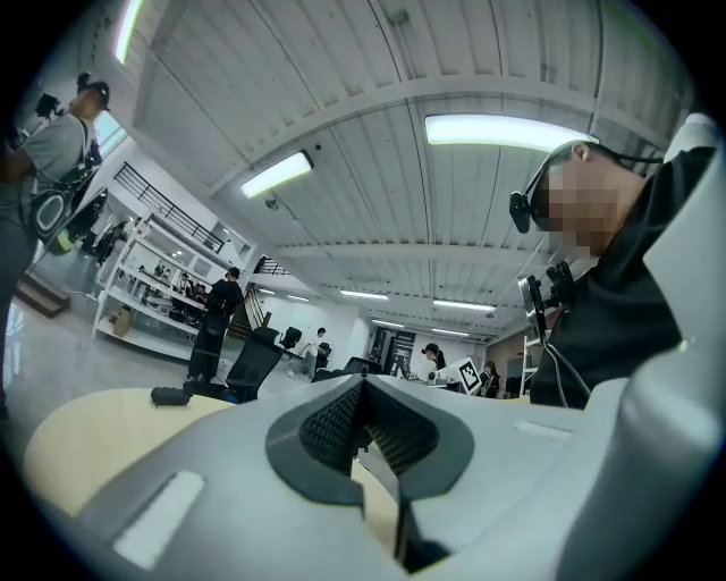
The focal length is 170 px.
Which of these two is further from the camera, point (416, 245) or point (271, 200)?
point (416, 245)

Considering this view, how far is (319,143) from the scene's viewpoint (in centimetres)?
139.7

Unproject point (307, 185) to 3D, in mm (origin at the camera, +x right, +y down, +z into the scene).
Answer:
(-705, -1358, 1978)

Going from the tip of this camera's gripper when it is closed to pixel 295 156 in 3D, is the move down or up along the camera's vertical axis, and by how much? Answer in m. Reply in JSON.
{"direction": "up", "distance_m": 1.226}

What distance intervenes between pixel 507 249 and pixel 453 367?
2.51m

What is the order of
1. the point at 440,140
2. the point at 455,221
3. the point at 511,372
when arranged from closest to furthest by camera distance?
the point at 440,140
the point at 455,221
the point at 511,372

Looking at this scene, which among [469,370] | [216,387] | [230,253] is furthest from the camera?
[230,253]

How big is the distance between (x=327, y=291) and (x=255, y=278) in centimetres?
334.1

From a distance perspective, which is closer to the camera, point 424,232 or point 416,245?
point 424,232

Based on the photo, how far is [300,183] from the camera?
1.97 m

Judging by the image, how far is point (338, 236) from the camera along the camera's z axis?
2892 mm

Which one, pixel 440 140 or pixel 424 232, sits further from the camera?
pixel 424 232

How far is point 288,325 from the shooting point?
6.18m

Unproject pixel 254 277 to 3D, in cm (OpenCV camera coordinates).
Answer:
(-443.0, -49.9, 638.5)

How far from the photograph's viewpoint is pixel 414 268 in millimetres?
3133

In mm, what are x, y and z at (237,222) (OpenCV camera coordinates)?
(-2532, -1357, 2910)

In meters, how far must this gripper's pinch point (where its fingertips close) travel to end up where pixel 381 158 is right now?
1.89

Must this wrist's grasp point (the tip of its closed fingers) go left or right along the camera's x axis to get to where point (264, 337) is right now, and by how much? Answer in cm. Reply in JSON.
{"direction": "left", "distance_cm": 92.9}

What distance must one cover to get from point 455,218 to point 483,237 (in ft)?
1.65

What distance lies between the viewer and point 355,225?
2507 mm

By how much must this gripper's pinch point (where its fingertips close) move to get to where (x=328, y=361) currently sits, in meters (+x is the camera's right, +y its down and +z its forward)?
(-1.146, 2.378, 5.360)

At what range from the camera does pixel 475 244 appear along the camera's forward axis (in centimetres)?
207.9

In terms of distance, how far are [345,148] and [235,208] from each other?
8.700 ft

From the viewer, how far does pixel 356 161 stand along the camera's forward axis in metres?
1.53

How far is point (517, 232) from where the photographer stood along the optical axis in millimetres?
1604

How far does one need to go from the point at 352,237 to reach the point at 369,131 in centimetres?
171.5

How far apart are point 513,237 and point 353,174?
2104 mm
